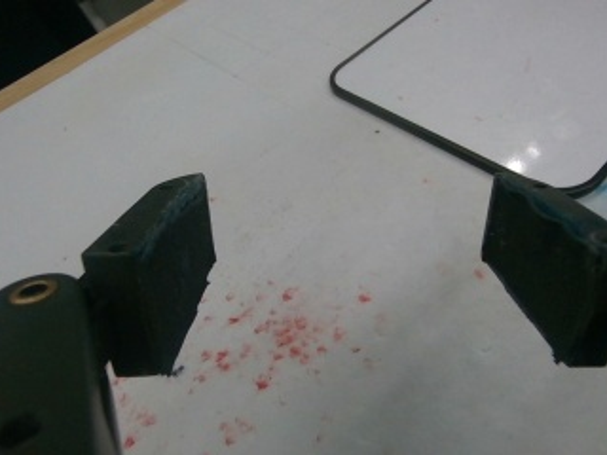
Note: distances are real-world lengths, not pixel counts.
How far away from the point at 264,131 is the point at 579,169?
0.16 metres

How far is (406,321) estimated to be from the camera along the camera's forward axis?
15.4cm

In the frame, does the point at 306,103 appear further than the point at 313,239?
Yes

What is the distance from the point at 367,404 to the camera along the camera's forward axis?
141mm

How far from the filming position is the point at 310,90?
0.837 ft

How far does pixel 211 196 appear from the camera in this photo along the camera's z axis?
22.4 centimetres

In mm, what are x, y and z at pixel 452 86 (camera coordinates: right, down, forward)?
(80, -76, 217)

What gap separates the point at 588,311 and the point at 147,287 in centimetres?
8.2

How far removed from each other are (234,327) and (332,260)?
0.05m

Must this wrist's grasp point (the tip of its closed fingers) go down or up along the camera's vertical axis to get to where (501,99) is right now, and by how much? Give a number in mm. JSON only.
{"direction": "up", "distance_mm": 60}

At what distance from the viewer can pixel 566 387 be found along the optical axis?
126mm

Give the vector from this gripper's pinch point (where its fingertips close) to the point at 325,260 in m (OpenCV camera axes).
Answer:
(-0.002, 0.019, 0.073)

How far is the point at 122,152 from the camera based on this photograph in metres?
0.27

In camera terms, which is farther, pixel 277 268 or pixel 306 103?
pixel 306 103

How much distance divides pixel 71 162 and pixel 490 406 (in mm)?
281

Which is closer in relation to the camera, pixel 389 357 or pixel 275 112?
pixel 389 357

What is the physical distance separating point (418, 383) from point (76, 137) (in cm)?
27.9

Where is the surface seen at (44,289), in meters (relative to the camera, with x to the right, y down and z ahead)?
(-0.046, 0.011, 0.076)

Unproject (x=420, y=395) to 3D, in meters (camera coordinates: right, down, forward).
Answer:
(0.040, 0.057, 0.138)

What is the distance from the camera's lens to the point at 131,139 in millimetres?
276

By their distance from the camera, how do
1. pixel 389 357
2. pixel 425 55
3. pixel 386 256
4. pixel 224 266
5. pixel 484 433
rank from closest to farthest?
pixel 484 433
pixel 389 357
pixel 386 256
pixel 224 266
pixel 425 55

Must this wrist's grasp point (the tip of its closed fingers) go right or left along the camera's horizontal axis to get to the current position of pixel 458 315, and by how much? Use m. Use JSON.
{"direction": "right", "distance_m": 0.046}

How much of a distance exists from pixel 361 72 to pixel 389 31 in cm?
4.4

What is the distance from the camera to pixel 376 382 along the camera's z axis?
0.14m

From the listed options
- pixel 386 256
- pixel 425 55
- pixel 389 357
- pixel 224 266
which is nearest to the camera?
pixel 389 357

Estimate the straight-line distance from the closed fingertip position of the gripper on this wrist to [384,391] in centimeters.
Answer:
7.3

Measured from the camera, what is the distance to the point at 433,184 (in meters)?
0.19
